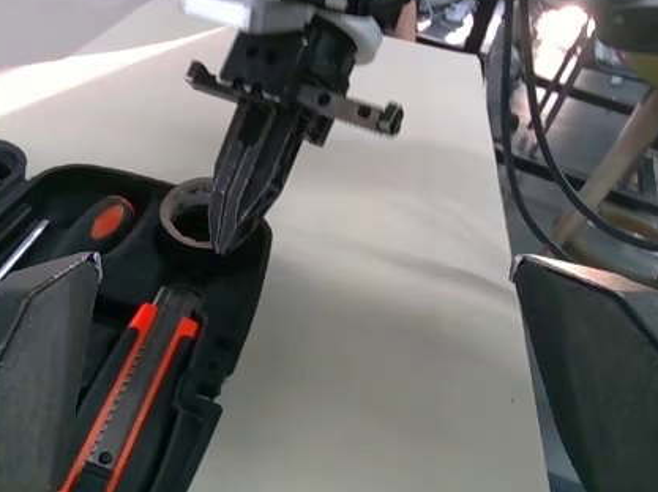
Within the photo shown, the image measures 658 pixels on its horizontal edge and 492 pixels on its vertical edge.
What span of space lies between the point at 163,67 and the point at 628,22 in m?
0.339

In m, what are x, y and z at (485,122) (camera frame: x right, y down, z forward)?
(0.130, -0.105, 0.544)

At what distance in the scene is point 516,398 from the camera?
292mm

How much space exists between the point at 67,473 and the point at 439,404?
6.17 inches

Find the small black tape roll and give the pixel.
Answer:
[198,213]

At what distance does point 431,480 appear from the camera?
246 mm

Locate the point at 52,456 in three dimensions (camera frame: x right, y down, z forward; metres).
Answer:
(-0.036, 0.028, 0.078)

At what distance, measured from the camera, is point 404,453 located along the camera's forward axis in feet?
0.831

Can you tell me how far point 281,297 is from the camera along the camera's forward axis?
0.312m

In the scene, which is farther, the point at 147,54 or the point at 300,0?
the point at 147,54

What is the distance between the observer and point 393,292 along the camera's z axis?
1.101 feet

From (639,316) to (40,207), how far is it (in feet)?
0.927

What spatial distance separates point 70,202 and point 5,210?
37mm

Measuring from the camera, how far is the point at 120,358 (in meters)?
0.236

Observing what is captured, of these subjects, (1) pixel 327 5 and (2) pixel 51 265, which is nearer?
(2) pixel 51 265

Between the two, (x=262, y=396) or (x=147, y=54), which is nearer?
(x=262, y=396)

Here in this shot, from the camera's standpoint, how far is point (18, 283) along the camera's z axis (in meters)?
0.079

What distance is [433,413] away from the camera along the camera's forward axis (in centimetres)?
27.4
